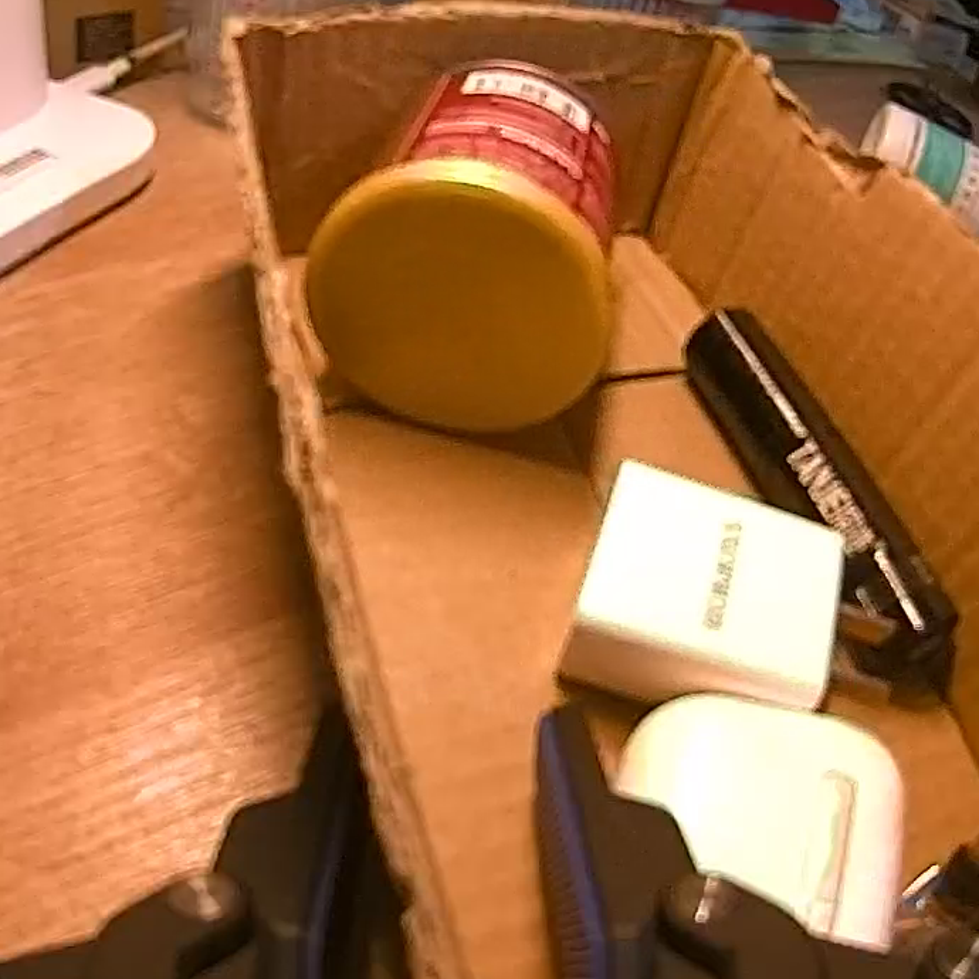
Suppose someone pokes the white charger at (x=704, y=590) so it slides right in the picture; does it go away from the centre or toward the centre of the frame?
away from the centre
If this photo were rotated 90 degrees clockwise, would the white charger end up nearer the bottom or top?
bottom
